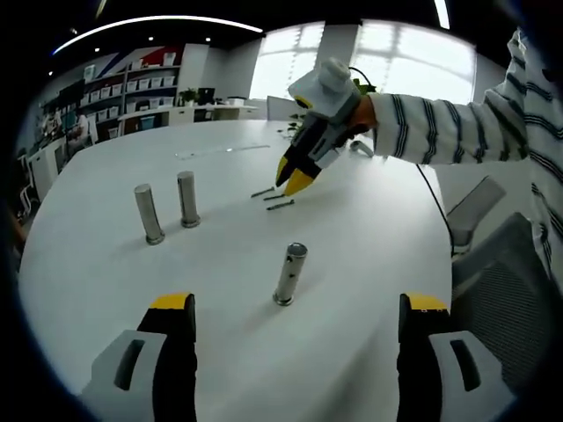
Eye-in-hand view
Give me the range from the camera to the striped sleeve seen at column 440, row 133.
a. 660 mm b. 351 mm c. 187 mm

c

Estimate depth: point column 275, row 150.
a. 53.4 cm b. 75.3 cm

a

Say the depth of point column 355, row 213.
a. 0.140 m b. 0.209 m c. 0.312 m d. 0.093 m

c

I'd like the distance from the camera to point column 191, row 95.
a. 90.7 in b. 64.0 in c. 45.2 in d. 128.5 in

a

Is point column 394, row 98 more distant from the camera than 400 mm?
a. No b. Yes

a

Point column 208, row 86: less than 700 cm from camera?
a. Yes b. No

a

